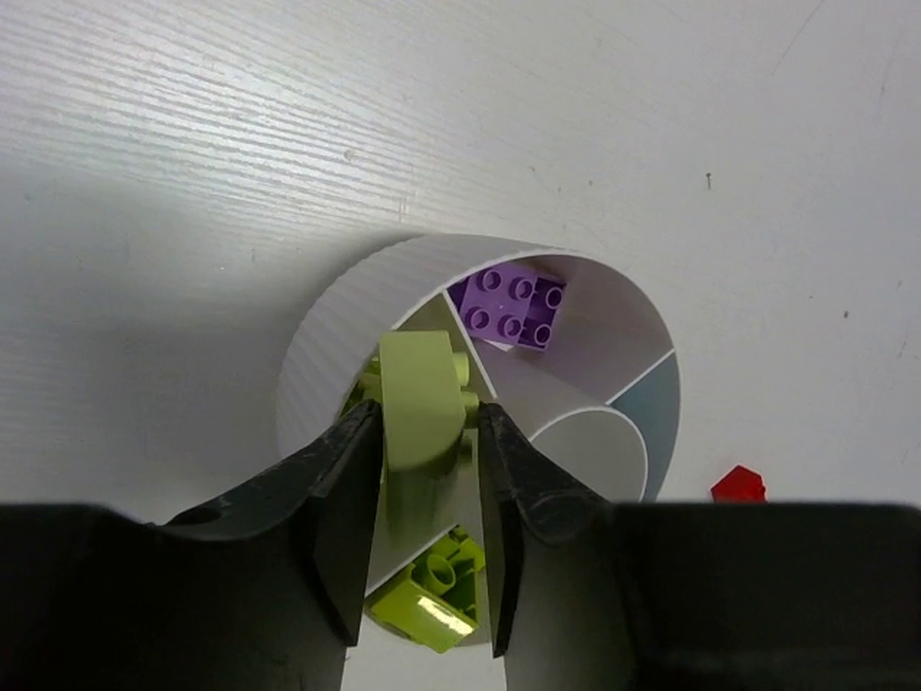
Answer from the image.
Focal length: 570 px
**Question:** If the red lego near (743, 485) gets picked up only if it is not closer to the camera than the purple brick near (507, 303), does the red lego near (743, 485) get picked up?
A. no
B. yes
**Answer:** B. yes

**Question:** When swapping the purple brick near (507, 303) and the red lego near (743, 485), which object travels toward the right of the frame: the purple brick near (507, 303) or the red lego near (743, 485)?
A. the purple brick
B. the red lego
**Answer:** A. the purple brick

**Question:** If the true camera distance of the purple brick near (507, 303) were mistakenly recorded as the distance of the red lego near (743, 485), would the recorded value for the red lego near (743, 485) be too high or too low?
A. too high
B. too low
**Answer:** B. too low

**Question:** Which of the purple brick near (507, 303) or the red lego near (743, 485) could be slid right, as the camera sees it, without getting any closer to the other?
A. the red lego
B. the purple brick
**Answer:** A. the red lego

